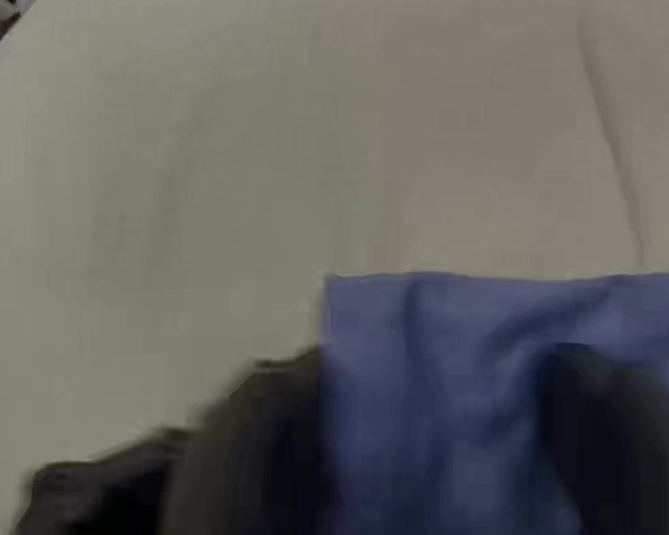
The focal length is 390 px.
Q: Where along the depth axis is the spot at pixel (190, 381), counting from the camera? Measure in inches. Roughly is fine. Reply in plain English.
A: From the lens, the spot at pixel (190, 381) is about 6 inches away.
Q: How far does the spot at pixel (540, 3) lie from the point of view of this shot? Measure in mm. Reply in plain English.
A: The estimated depth of the spot at pixel (540, 3) from the camera is 167 millimeters.
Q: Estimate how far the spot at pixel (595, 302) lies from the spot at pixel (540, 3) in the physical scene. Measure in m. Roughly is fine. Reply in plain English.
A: A string stretched from the spot at pixel (540, 3) to the spot at pixel (595, 302) would measure 0.18 meters.
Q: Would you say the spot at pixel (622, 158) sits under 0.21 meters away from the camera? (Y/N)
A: Y.
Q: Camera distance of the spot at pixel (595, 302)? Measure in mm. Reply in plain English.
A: The distance between the lens and the spot at pixel (595, 302) is 115 millimeters.
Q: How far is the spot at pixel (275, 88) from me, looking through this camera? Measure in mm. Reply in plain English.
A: The estimated depth of the spot at pixel (275, 88) from the camera is 195 millimeters.
